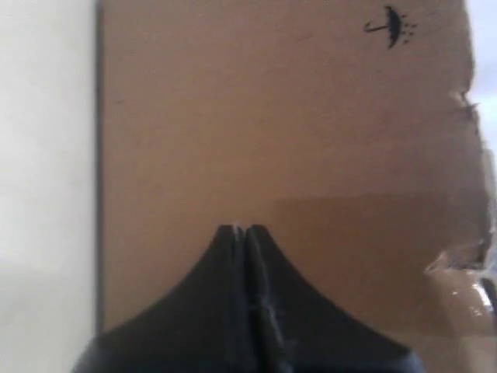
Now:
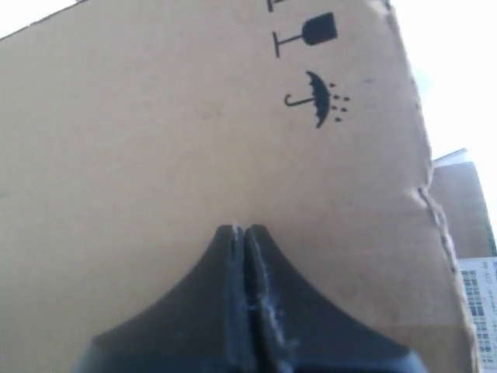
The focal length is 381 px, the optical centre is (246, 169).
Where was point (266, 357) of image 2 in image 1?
on the gripper
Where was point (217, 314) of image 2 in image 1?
on the gripper
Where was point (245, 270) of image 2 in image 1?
on the gripper
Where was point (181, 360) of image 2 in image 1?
on the gripper
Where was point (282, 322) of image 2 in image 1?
on the gripper
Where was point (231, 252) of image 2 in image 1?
on the gripper
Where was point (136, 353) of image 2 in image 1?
on the gripper
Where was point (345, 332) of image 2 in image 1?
on the gripper
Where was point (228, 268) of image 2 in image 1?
on the gripper
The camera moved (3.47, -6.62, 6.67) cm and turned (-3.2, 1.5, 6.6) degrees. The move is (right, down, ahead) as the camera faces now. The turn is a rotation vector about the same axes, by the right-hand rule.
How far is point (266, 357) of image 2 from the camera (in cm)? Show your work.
Match in image 1: it moves with the camera, so can't triangulate
Depth ≈ 6.3 cm
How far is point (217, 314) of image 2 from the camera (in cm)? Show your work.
Match in image 1: it moves with the camera, so can't triangulate
Depth ≈ 6.8 cm
